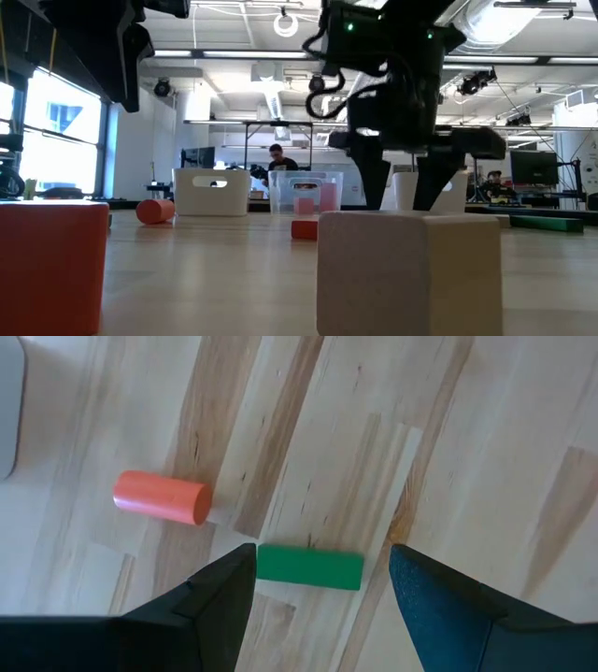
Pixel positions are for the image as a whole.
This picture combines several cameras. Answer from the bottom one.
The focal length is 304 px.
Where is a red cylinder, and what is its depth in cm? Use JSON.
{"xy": [161, 496], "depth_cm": 20.9}
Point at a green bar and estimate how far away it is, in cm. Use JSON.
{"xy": [310, 567], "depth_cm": 21.3}
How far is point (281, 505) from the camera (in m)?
0.227
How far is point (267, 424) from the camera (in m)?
0.224
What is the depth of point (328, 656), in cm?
23.0
